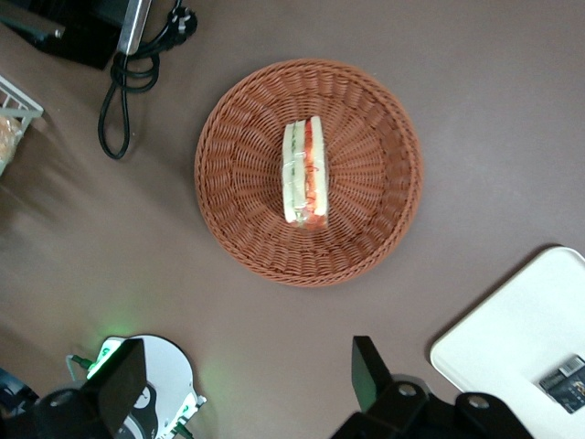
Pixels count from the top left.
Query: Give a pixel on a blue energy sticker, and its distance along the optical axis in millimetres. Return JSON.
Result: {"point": null, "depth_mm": null}
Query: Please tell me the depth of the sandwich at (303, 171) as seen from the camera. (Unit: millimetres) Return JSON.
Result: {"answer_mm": 419}
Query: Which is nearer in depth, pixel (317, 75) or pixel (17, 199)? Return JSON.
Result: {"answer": "pixel (317, 75)"}
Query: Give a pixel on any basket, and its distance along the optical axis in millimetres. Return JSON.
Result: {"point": [248, 182], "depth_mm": 508}
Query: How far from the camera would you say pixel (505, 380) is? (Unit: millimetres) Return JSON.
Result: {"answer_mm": 562}
